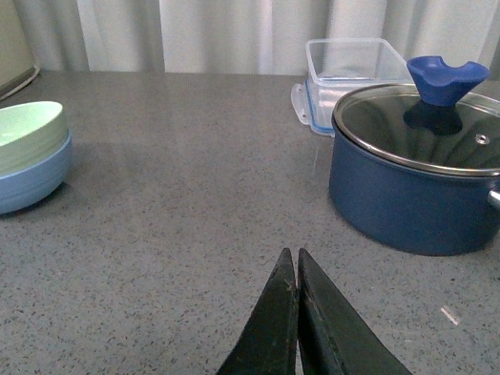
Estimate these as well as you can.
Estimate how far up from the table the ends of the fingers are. The tips are 0.155 meters up.
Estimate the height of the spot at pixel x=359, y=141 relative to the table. Its height is 0.088 meters.
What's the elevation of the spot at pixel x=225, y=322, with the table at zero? Its height is 0.000 meters.
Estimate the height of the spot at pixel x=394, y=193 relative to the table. Its height is 0.057 meters.
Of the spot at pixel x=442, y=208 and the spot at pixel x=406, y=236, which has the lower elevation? It's the spot at pixel x=406, y=236.
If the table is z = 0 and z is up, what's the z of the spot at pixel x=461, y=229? It's 0.033 meters up.
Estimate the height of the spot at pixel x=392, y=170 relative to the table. It's 0.077 meters up.
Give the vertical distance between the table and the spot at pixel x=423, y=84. Its height is 0.124 meters.
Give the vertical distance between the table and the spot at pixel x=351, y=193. It's 0.036 meters up.
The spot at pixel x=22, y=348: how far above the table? It's 0.000 meters up.
